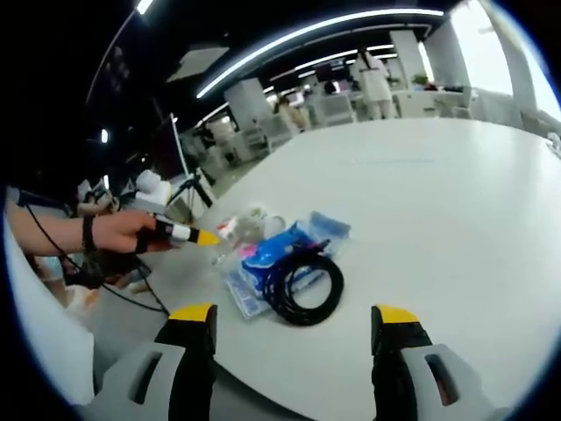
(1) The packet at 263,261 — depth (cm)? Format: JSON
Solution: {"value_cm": 29.7}
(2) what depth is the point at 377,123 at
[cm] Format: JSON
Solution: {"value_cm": 80.4}
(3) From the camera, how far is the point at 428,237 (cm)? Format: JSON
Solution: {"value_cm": 22.9}
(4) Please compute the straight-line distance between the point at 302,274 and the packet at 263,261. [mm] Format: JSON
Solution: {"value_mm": 74}
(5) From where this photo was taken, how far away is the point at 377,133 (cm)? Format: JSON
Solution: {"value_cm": 67.1}
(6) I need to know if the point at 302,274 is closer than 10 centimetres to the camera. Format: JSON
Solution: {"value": false}
